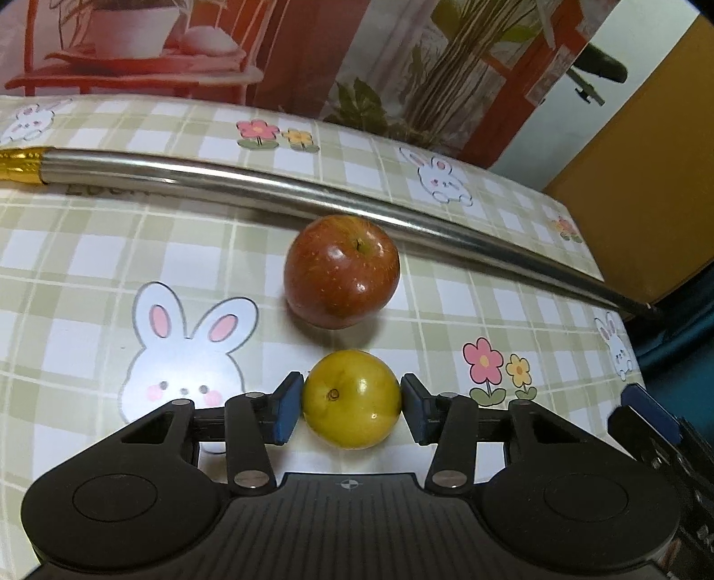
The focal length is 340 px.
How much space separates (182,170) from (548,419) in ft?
0.774

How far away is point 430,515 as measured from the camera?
4.9 cm

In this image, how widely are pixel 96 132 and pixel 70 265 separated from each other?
0.151 meters

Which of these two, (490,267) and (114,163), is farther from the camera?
(490,267)

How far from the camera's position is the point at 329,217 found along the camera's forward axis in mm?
179

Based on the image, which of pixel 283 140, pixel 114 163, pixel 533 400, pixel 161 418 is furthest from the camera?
pixel 283 140

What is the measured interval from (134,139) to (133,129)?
20mm

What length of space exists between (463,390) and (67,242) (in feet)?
0.953

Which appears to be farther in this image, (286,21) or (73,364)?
(286,21)

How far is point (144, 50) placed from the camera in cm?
31.9

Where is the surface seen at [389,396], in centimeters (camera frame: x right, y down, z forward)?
(1.4, 4.4, 13.4)

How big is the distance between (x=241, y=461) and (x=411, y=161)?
357 millimetres

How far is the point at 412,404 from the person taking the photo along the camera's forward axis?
122mm

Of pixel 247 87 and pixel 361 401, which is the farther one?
pixel 247 87

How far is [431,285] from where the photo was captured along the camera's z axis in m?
0.260

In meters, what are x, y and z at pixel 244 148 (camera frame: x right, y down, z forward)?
(-0.097, -0.125, 0.263)

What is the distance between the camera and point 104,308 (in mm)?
151

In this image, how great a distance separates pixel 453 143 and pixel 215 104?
0.462 m

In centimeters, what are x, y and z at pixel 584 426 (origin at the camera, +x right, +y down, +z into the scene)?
(22.5, 13.1, 25.3)

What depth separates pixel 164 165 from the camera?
188 millimetres

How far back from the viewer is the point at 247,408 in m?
0.091

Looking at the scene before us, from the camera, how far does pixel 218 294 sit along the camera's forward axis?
18.7 cm

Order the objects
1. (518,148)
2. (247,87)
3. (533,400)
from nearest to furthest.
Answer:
(533,400)
(247,87)
(518,148)
